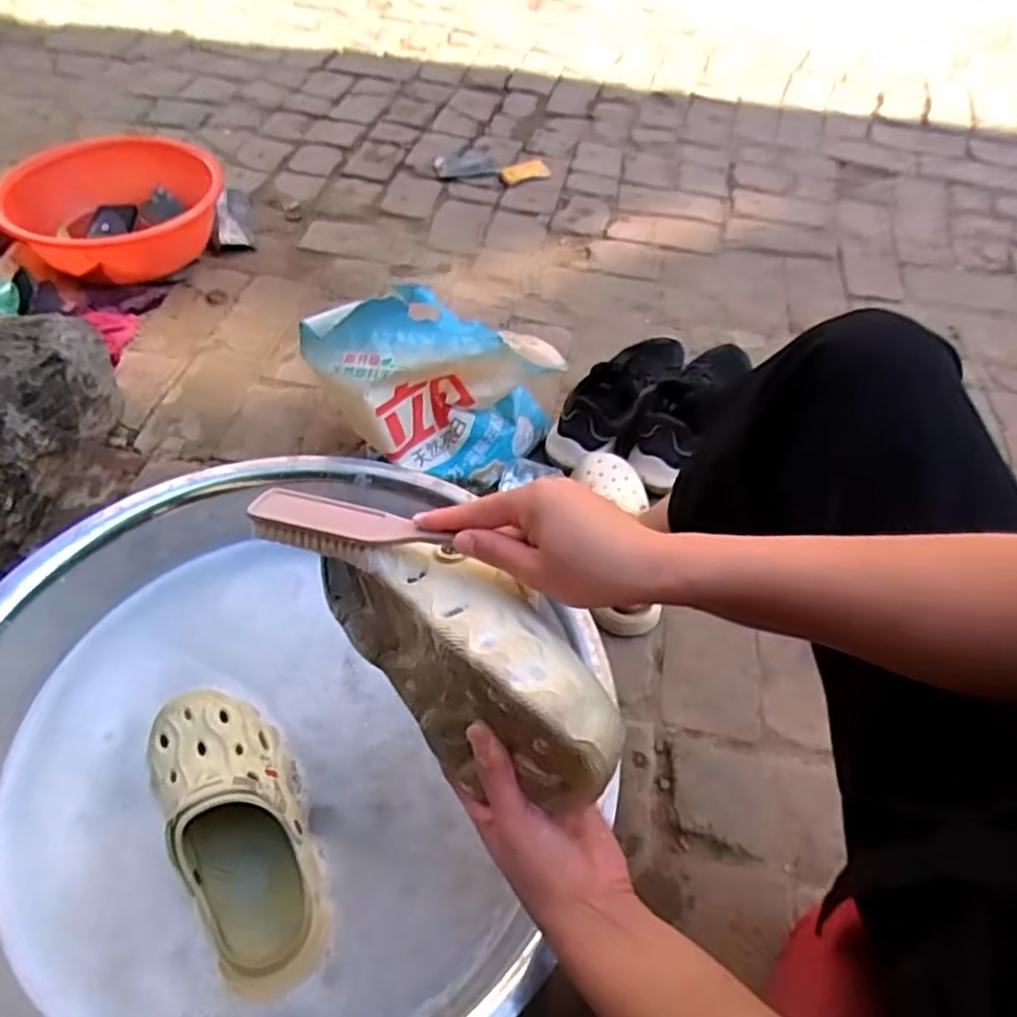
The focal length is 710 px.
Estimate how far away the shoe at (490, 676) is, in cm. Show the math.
Edges: (394, 547), (579, 808)
True size across the line of sight: about 20.5 cm
Apparent size = sqrt((579 - 394)^2 + (808 - 547)^2) = 320 px
Depth = focal length * true size / apparent size = 710 * 20.5 / 320 = 45.5 cm
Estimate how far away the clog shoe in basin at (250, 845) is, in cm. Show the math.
Edges: (203, 689), (280, 996)
True size across the line of sight: about 27.9 cm
Apparent size = sqrt((280 - 203)^2 + (996 - 689)^2) = 317 px
Depth = focal length * true size / apparent size = 710 * 27.9 / 317 = 62.5 cm
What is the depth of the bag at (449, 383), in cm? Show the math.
Edges: (300, 321), (547, 434)
True size across the line of sight: about 33.8 cm
Apparent size = sqrt((547 - 300)^2 + (434 - 321)^2) = 272 px
Depth = focal length * true size / apparent size = 710 * 33.8 / 272 = 88.2 cm
